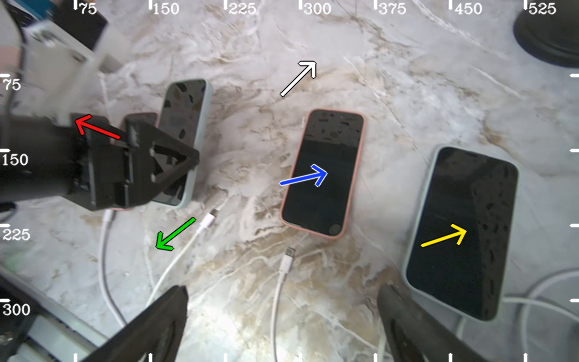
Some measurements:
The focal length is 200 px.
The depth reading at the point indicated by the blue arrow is 24 centimetres.
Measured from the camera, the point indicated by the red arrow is 15 centimetres away.
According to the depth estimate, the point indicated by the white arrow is 31 centimetres from the camera.
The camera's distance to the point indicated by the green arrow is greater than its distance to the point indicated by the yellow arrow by 7 centimetres.
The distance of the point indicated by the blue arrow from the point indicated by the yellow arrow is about 14 centimetres.
